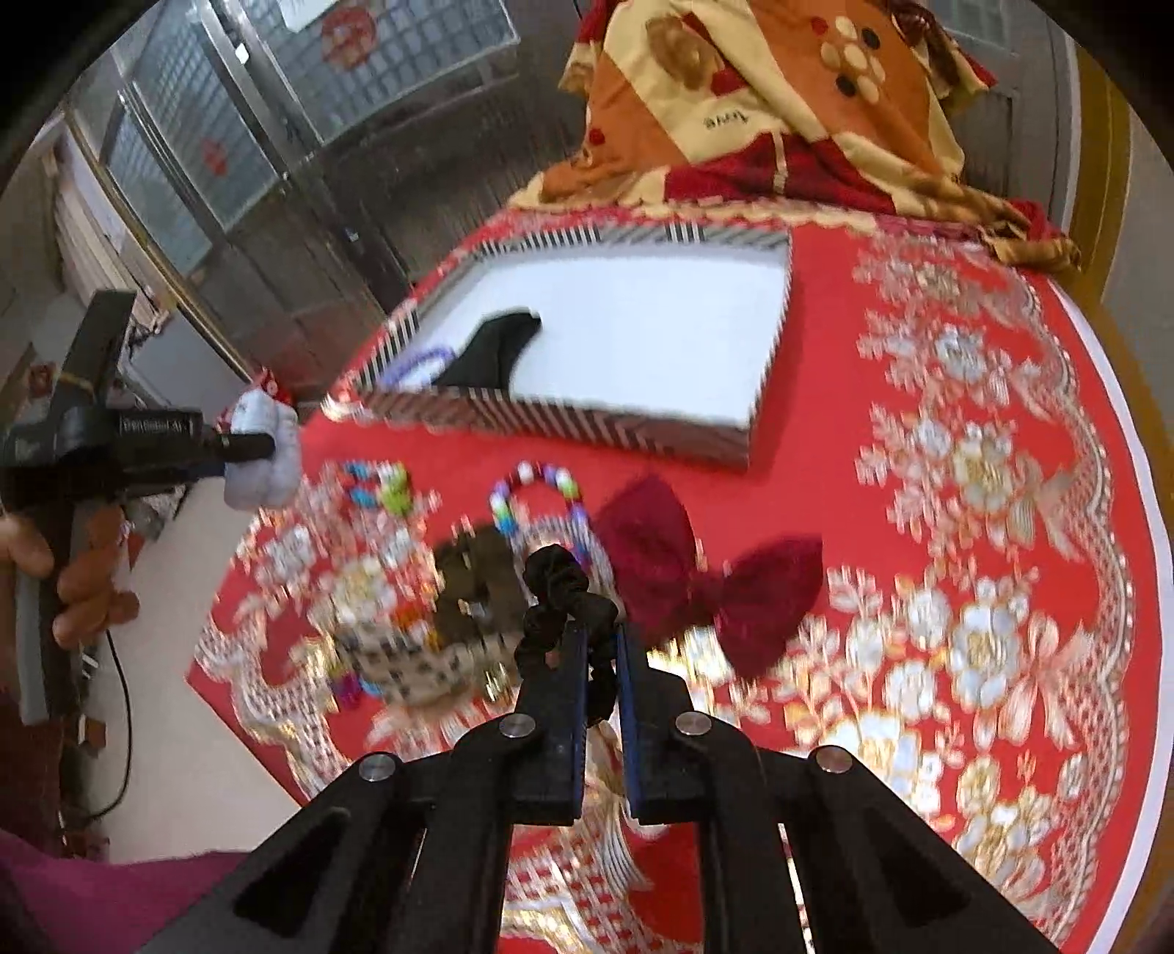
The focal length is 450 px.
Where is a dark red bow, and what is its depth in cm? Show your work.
Pixel: (704, 579)
Edge pixels: (599, 540), (803, 617)
Size in pixels = sqrt((803 - 599)^2 + (617 - 540)^2) = 218 px
Real size: about 9.8 cm
Distance = focal length * real size / size in pixels = 450 * 9.8 / 218 = 20.2 cm
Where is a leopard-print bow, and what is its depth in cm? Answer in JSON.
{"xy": [412, 660], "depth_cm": 20.0}
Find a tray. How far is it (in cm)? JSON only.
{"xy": [573, 430], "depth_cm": 26.9}
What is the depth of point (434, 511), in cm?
28.6
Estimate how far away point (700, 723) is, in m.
0.078
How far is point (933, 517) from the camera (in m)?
0.191
